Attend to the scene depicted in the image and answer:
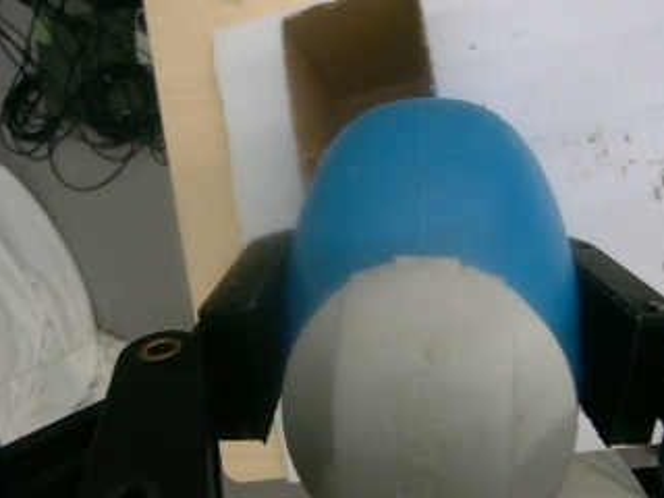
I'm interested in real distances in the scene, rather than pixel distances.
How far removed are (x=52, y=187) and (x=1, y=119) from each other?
28.1cm

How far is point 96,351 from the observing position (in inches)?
51.04

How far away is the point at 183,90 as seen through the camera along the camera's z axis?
1.788 ft

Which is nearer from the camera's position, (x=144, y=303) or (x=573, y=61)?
(x=573, y=61)

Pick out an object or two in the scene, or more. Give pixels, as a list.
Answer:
- blue bottle [430, 196]

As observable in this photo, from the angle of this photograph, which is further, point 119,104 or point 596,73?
point 119,104

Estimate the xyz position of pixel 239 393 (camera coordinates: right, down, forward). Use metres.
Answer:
(-0.016, 0.025, 0.078)

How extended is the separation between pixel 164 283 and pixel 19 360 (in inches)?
17.50

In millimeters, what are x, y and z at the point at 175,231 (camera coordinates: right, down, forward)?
(-428, -49, 1283)

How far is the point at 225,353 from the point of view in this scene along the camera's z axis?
7.6 cm

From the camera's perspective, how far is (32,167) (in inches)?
55.97

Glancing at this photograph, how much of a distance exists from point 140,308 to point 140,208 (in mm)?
280

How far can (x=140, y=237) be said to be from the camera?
4.319 ft

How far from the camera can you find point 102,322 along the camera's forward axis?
4.395 feet

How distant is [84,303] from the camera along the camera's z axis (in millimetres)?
1336

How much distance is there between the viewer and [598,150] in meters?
0.408

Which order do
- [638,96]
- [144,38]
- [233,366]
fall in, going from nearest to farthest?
[233,366]
[638,96]
[144,38]

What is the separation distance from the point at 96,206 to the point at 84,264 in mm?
172
